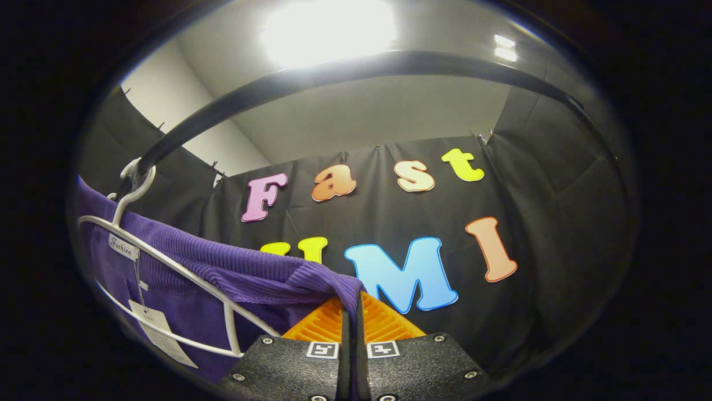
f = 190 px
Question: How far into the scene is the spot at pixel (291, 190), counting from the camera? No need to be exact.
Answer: About 943 mm

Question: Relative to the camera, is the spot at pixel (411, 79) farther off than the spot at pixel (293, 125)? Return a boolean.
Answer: False

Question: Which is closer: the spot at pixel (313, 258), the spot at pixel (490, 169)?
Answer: The spot at pixel (313, 258)

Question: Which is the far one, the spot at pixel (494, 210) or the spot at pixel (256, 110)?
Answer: The spot at pixel (256, 110)

